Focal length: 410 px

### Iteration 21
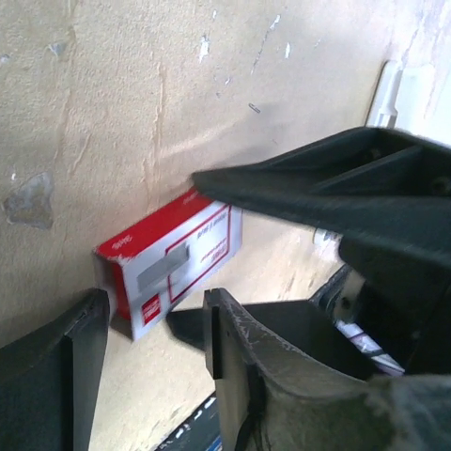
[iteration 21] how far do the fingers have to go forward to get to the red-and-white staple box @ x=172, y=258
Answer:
0.014 m.

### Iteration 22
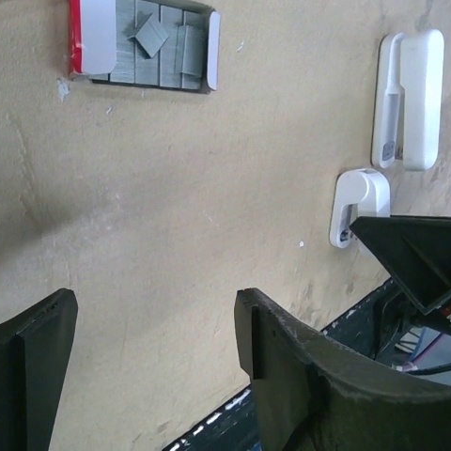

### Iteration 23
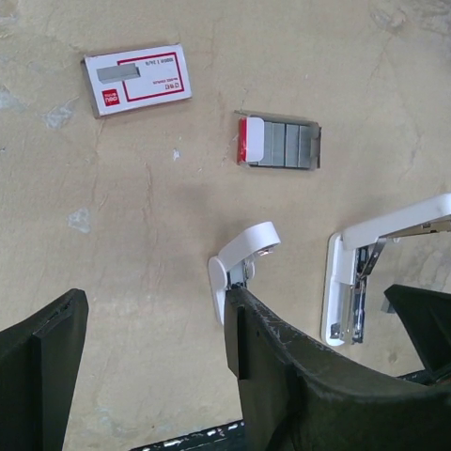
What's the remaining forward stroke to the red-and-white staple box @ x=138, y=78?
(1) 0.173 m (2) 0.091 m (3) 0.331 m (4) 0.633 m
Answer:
(1)
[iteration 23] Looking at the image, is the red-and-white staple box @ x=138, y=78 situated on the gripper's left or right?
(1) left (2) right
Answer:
(1)

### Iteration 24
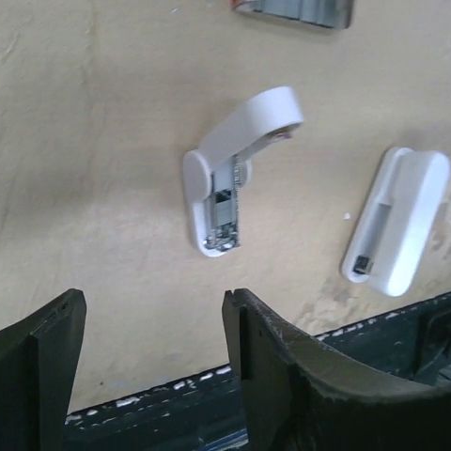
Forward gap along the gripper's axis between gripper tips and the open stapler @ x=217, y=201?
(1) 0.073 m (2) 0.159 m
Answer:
(1)
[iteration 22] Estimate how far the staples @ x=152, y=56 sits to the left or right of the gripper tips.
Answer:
Left 0.005 m.
